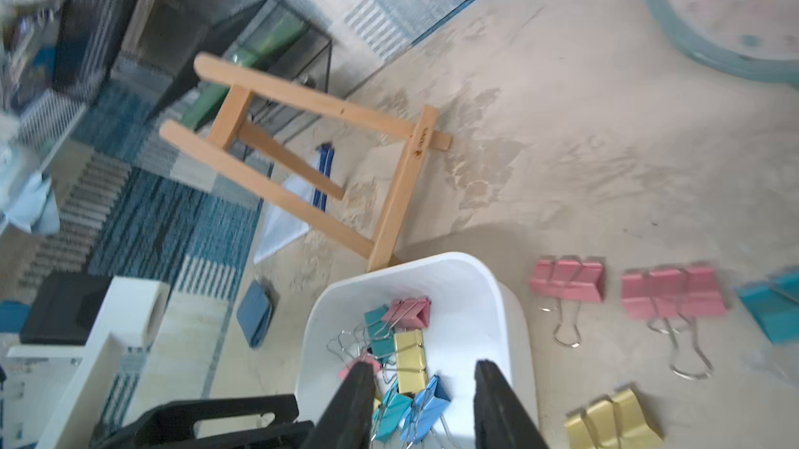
If the camera were pointing due north, would the pink clip @ column 684, row 291 be east or west of the yellow clip @ column 411, row 353?
A) west
B) east
B

If the pink clip @ column 684, row 291 were in the middle of the frame, which direction, right or left, would the camera turn to put the yellow clip @ column 411, row 353 there instead?
A) right
B) left
B

